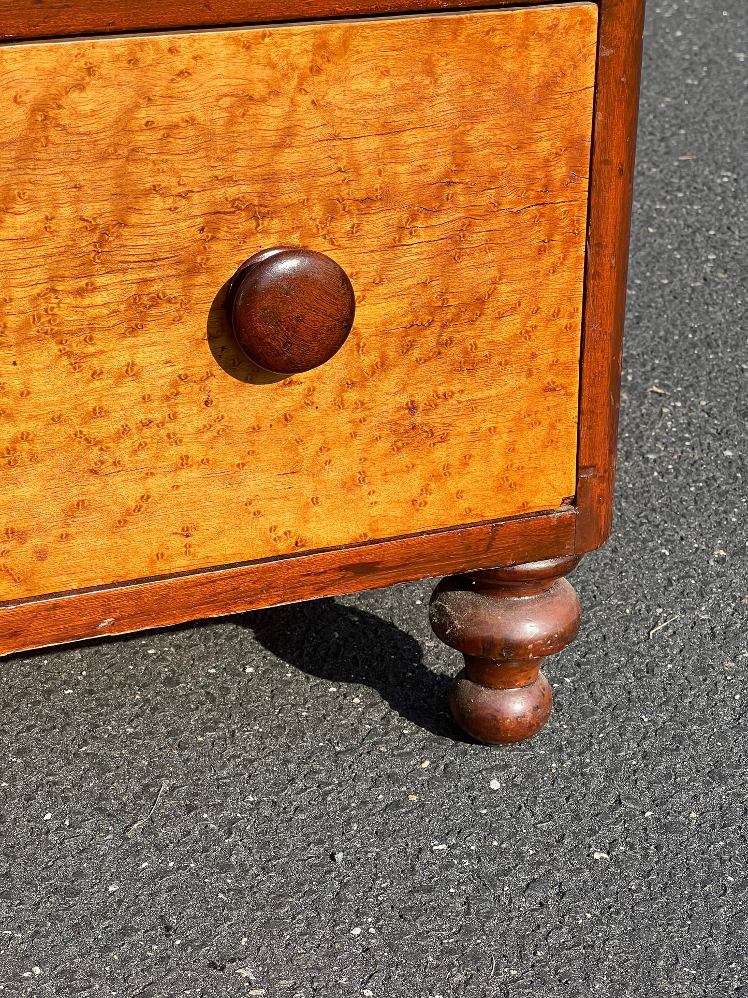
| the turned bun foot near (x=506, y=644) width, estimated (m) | 0.105 |
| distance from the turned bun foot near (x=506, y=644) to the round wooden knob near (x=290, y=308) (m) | 0.262 |
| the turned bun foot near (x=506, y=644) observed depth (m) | 1.161 |
